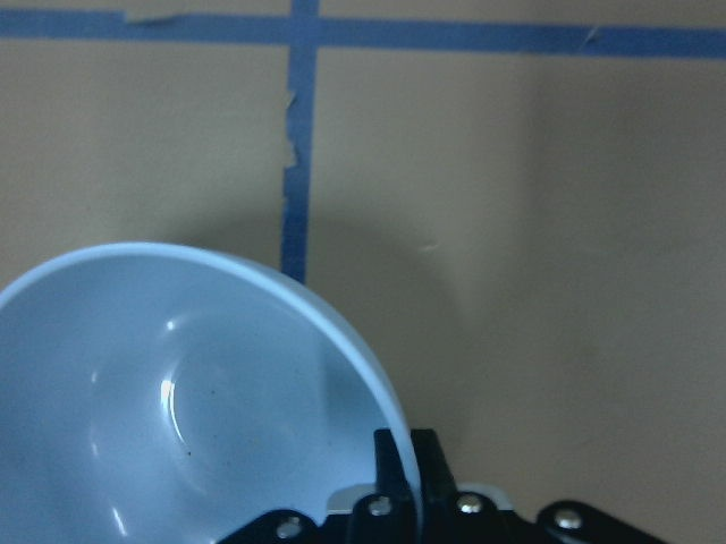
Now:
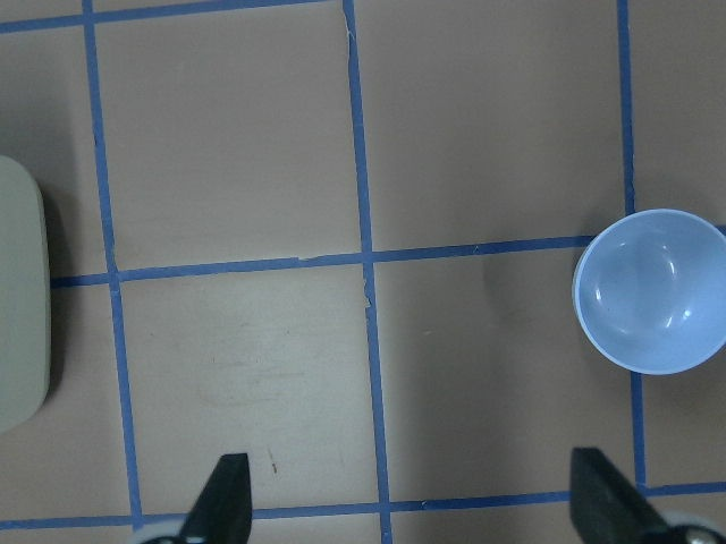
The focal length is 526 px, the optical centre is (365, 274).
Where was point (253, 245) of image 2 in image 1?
out of view
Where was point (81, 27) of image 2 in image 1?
out of view
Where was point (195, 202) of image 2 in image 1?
out of view
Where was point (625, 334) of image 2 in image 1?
out of view
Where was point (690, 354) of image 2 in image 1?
out of view
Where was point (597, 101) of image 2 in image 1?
out of view
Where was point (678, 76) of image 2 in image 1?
out of view
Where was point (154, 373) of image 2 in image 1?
out of view
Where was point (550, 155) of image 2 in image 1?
out of view
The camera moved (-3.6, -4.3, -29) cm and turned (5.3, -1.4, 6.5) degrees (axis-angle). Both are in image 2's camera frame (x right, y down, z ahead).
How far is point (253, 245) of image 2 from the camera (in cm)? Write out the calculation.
Match in image 1: out of view, so can't triangulate
Depth ~ 48.9 cm
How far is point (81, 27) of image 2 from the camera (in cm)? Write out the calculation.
Match in image 1: out of view, so can't triangulate
Depth ~ 48.2 cm
